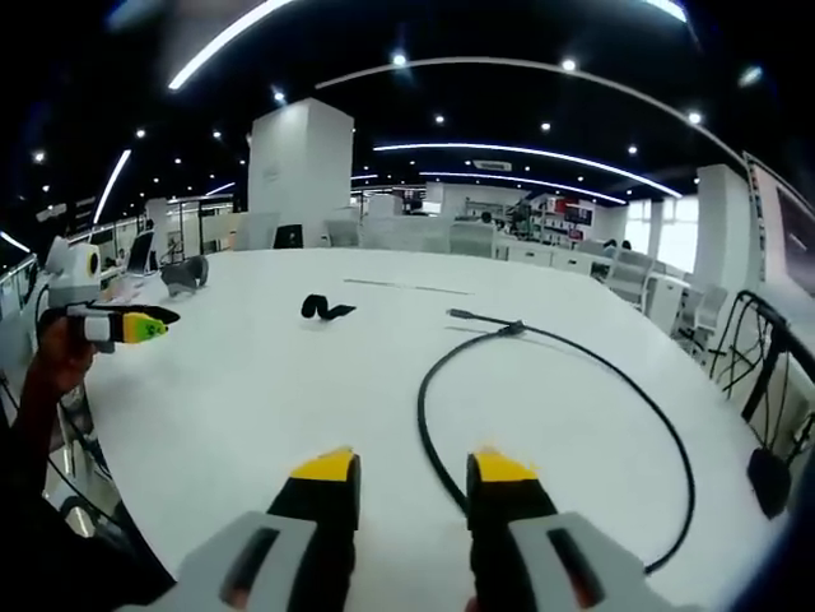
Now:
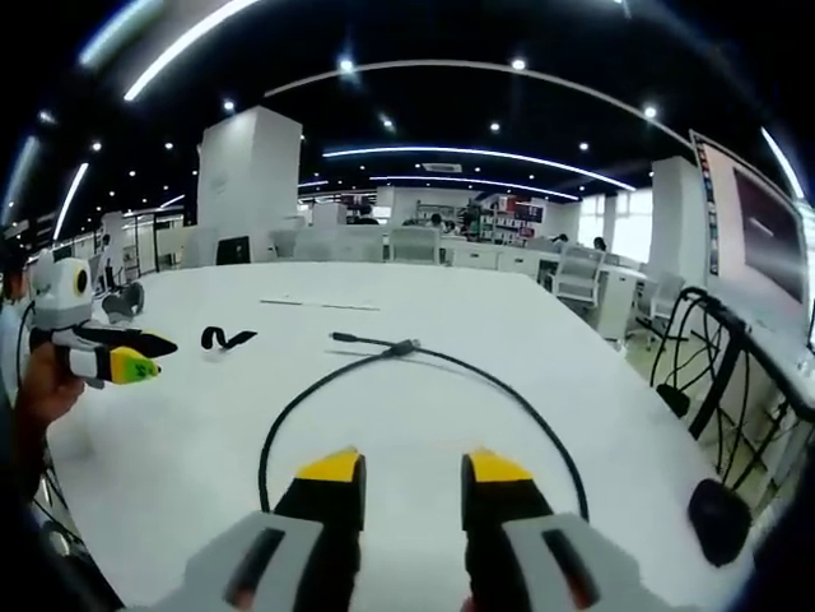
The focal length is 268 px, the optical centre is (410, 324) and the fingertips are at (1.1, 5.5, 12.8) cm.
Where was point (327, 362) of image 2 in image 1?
[448, 337]
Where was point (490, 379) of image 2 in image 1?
[595, 357]
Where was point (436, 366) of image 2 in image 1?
[544, 345]
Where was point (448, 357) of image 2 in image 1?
[559, 336]
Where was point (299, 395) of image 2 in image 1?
[430, 369]
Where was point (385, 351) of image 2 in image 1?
[501, 329]
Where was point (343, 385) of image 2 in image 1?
[462, 360]
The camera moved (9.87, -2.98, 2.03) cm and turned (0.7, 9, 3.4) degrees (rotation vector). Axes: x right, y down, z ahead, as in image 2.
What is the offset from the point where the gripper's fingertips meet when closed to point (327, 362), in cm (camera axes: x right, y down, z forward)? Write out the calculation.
Same point in image 1: (448, 337)
Lens distortion: small
Without the rotation = (448, 337) rotated by (-0.7, -9, -3.4) degrees = (406, 339)
Shift in x = 406 - 327 = 79 px
Pixels from centre = 406 - 410 = -4 px
Depth = (focal length · move right - pixels from centre · move ahead) / shift = (268 · 9.87 - (-4) · 2.03) / 79 = (2645.16 - (-8.12)) / 79 = 2653.28 / 79 = 33.6 cm
Right of the camera ≈ -10.9 cm
Down from the camera ≈ 5.1 cm
Offset = (right, down, depth) - fingertips = (-10.9, 5.1, 33.6) - (1.1, 5.5, 12.8) = (-12.0, -0.4, 20.8) cm
Between the fingers? no
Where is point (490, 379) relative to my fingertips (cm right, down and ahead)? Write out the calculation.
Same point in image 1: (595, 357)
Lens distortion: too large to triangulate
Depth ≈ 29.0 cm
Right of the camera ≈ 9.1 cm
Down from the camera ≈ 6.2 cm
Offset = (right, down, depth) - fingertips = (9.1, 6.2, 29.0) - (1.1, 5.5, 12.8) = (8.0, 0.7, 16.2) cm
Between the fingers? no
